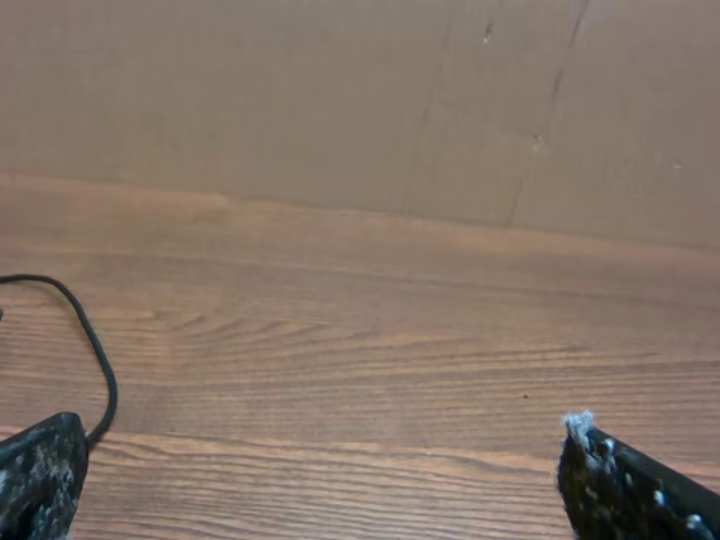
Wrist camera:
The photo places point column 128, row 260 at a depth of 44 centimetres.
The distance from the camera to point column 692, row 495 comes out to 7 centimetres.
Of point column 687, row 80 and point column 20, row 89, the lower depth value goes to point column 20, row 89.
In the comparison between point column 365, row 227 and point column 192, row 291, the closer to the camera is point column 192, row 291.
